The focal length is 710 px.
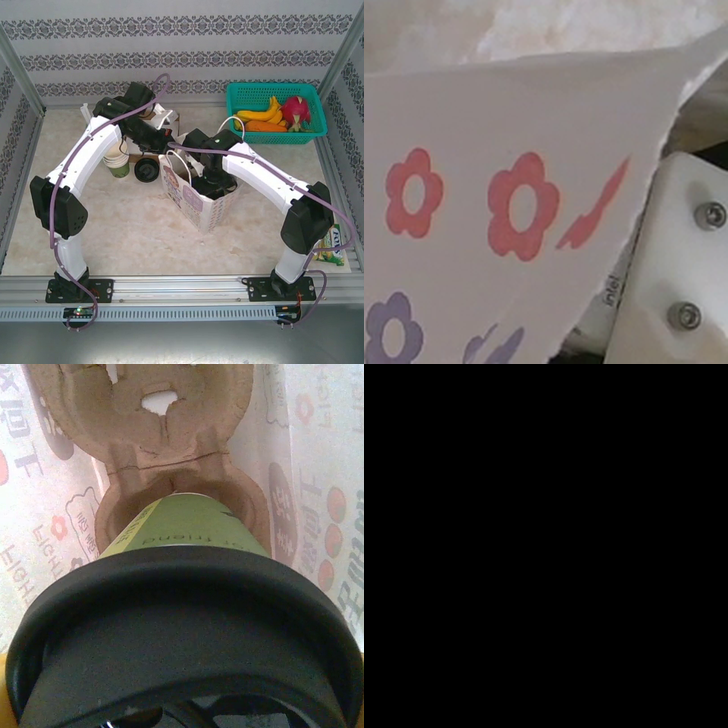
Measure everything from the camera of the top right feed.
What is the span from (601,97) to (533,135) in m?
0.011

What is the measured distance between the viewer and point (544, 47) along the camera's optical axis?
441 mm

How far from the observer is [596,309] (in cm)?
12.9

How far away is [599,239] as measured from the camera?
0.081 m

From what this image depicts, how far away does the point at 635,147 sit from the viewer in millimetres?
85

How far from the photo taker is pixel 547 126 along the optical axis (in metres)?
0.096

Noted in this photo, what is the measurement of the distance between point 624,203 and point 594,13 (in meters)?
0.408

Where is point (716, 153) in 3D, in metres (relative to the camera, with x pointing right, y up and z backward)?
(0.039, 0.006, -0.178)

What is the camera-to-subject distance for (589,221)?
85 mm

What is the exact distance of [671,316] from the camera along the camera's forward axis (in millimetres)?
127

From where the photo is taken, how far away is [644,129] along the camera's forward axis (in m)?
0.086

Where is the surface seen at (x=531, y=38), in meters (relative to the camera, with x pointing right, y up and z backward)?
(-0.010, 0.085, -0.434)

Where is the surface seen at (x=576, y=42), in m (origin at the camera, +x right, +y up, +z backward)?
(0.018, 0.087, -0.461)

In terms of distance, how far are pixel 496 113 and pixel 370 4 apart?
0.908ft

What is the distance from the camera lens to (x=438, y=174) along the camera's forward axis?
0.107m
